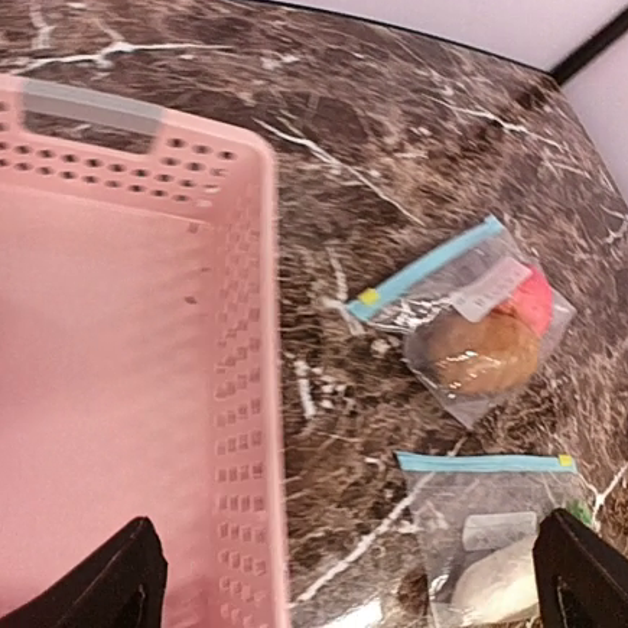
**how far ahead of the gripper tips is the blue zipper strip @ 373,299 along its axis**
Approximately 10 inches.

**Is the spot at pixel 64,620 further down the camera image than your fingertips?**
Yes.

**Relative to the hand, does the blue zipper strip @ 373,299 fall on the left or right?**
Right.

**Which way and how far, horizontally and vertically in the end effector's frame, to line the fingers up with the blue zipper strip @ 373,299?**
1 inch to the right; 3 inches down.

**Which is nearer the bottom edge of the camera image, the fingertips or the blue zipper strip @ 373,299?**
The fingertips are closer to the bottom edge than the blue zipper strip @ 373,299.

